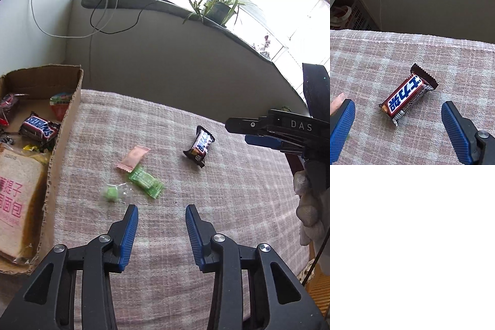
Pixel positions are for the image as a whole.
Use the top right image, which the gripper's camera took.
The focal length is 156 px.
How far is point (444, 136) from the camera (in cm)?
16.7
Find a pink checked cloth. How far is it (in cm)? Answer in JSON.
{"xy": [471, 80], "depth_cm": 18.3}
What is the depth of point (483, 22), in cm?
62.6
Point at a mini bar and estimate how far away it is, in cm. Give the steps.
Location: (408, 94)
Edges: (386, 114), (427, 73)
Size in the image = √((427 − 386)² + (114 − 73)²) = 58 px
True size ≈ 7.1 cm
Distance = focal length × true size / size in the image = 156 × 7.1 / 58 = 19.1 cm
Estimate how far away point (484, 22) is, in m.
0.62
